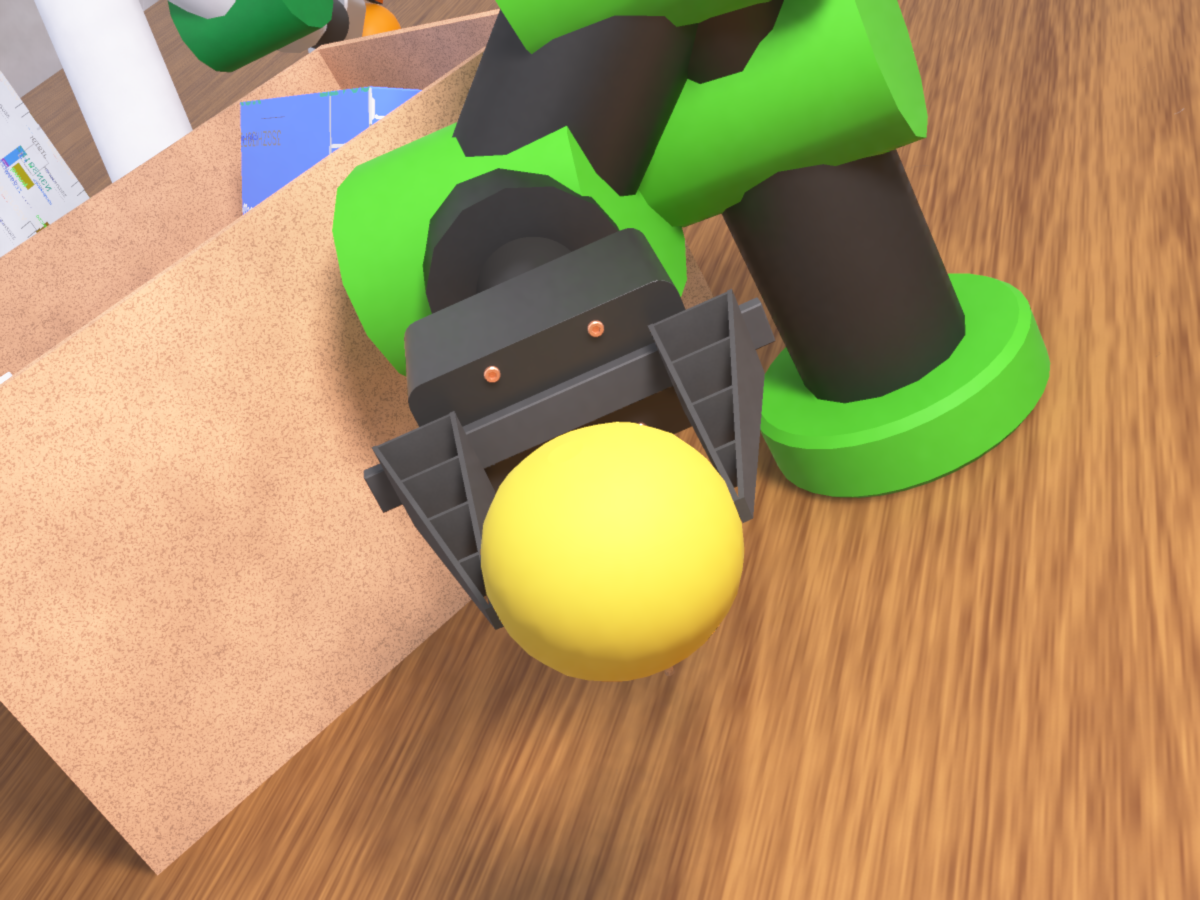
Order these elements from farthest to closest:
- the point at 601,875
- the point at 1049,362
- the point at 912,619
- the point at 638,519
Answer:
the point at 1049,362, the point at 912,619, the point at 601,875, the point at 638,519

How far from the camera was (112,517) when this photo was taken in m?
0.626

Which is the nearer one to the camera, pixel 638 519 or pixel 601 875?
pixel 638 519

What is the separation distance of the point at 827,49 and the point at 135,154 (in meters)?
0.619

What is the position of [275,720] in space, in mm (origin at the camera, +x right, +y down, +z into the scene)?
(-152, 127, 682)

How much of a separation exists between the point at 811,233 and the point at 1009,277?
18.8 cm

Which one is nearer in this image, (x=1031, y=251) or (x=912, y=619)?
(x=912, y=619)

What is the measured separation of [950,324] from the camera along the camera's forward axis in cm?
63.5

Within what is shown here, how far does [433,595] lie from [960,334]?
282mm

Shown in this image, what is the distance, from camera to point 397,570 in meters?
0.706

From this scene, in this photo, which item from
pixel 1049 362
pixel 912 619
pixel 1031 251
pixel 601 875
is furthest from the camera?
pixel 1031 251

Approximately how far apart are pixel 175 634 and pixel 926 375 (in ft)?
1.153

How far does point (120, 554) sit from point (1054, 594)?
38.7 centimetres

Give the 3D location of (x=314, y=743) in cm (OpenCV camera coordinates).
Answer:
(-13.6, 14.0, 69.0)

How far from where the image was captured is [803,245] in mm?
601

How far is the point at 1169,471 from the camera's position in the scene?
0.560 metres

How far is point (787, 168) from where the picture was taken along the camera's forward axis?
583mm

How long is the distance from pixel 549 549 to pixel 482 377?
126 millimetres

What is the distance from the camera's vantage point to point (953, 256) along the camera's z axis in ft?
2.586

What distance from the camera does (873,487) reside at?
63.1 cm

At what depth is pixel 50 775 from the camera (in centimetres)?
79.0

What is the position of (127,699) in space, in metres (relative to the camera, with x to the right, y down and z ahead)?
(-0.209, 0.110, 0.641)
